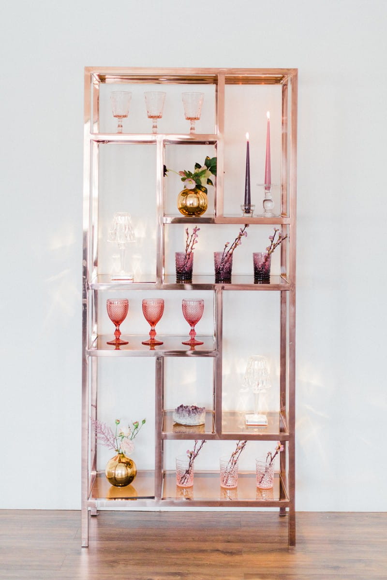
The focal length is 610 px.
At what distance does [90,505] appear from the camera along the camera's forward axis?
2457 millimetres

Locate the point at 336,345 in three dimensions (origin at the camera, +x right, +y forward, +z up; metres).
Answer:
(0.65, 2.75, -0.25)

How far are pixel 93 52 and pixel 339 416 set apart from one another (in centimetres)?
196

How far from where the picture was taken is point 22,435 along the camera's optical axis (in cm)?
278

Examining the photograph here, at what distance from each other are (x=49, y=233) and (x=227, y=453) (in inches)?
50.6

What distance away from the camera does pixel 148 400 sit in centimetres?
278

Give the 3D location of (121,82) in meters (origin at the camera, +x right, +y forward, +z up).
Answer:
(-0.31, 2.61, 0.89)

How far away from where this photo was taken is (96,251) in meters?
2.66

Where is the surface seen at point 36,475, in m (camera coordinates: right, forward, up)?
(-0.72, 2.79, -0.85)

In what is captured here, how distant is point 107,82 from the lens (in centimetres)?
256

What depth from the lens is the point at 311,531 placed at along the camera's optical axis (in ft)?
8.46

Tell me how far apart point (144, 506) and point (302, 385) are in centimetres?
88

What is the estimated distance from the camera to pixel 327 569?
7.45ft

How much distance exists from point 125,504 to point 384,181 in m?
1.77

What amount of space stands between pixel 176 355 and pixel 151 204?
0.72 metres

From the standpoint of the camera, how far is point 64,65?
8.79 feet

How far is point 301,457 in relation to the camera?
110 inches

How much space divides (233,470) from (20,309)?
1.18m
